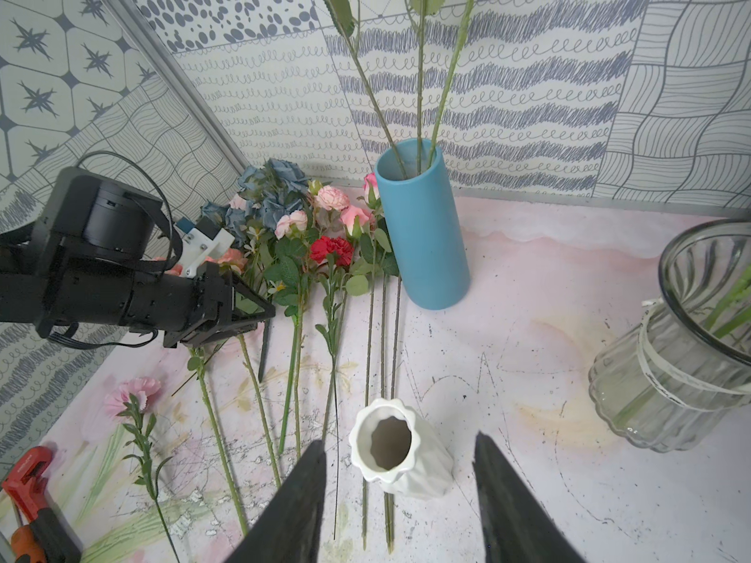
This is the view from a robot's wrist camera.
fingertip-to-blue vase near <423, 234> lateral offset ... Right 0.027 m
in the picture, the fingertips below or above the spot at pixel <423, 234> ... Below
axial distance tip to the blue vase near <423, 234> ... 0.267 m
